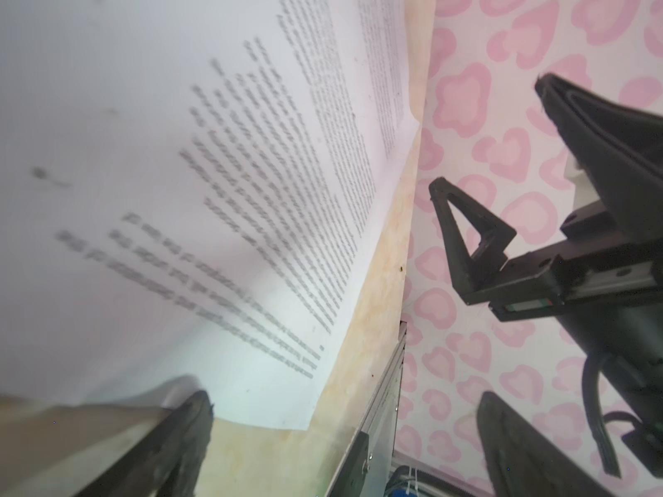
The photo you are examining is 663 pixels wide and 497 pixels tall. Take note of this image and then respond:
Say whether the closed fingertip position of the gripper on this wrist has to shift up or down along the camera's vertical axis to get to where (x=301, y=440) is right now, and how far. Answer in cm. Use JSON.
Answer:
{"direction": "down", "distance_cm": 6.5}

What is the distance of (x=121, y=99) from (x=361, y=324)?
229mm

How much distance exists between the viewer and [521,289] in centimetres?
15.5

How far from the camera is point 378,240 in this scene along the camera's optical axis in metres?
0.263

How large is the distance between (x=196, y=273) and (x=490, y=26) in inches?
18.32

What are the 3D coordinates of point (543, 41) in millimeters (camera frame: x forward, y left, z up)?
(340, -269, 244)

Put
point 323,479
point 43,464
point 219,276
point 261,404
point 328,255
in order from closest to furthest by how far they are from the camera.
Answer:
point 43,464 < point 219,276 < point 261,404 < point 328,255 < point 323,479

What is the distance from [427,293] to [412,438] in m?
0.293

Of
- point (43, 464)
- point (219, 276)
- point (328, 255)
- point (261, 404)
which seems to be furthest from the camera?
point (328, 255)

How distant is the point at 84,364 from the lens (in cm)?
6.8

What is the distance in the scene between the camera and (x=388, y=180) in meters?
0.267

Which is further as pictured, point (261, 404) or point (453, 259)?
point (453, 259)

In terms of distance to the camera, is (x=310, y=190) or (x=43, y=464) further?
(x=310, y=190)

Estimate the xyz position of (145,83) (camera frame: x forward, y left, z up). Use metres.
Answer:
(0.070, 0.046, 0.038)

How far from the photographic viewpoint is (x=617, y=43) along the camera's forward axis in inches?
12.26

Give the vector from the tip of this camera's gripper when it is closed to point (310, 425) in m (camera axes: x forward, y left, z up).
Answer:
(0.095, 0.017, -0.062)

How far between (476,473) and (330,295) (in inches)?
21.77

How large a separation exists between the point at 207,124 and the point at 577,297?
184mm

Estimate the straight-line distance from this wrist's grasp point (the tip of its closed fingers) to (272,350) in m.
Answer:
0.052

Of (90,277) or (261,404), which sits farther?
(261,404)

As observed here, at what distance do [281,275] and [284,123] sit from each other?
0.209ft

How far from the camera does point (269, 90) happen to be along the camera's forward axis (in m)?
0.108

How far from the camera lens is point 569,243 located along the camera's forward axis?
160 millimetres

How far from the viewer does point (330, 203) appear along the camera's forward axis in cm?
16.6

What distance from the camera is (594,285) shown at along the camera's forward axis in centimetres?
13.2

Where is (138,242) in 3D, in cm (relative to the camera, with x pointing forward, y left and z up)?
(7.5, 5.0, 0.2)

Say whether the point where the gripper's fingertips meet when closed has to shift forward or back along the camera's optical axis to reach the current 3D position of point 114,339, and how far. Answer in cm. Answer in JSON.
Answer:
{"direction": "back", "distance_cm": 2.1}
